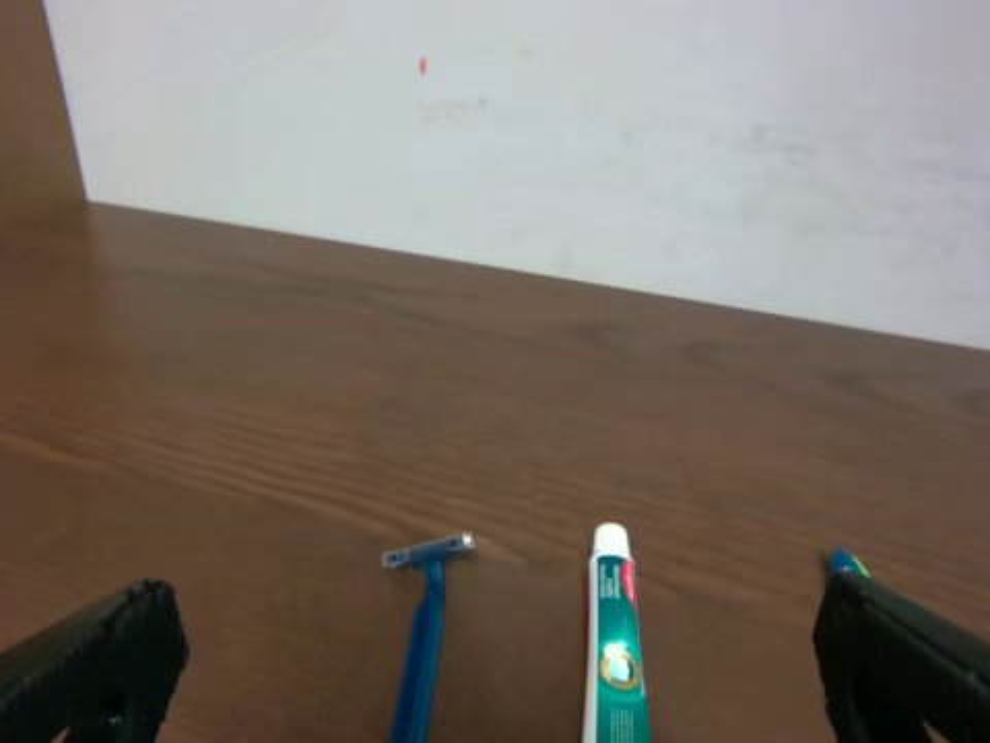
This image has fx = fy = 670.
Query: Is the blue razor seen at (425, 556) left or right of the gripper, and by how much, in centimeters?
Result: The off-center distance of the blue razor seen at (425, 556) from the gripper centerline is 2.7 centimeters to the left.
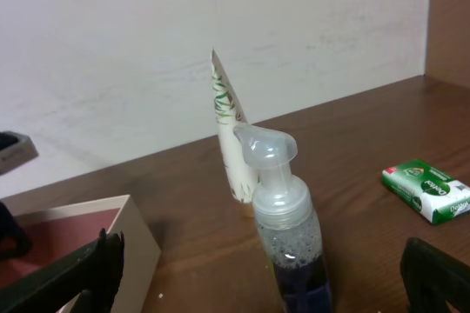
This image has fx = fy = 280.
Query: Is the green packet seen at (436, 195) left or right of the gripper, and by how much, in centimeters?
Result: The off-center distance of the green packet seen at (436, 195) from the gripper centerline is 18.6 centimeters to the right.
